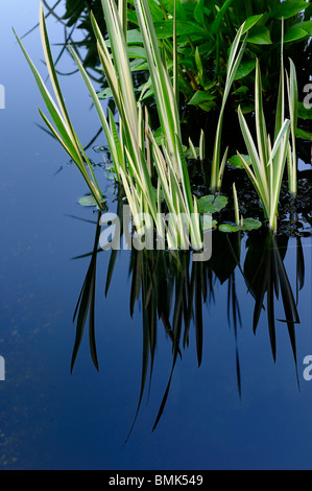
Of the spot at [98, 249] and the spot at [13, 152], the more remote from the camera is the spot at [13, 152].
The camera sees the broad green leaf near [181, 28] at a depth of 2.54 m.
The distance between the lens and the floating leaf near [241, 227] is 2.34 m.
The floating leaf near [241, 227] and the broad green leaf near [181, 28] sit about 0.60 m from each other.
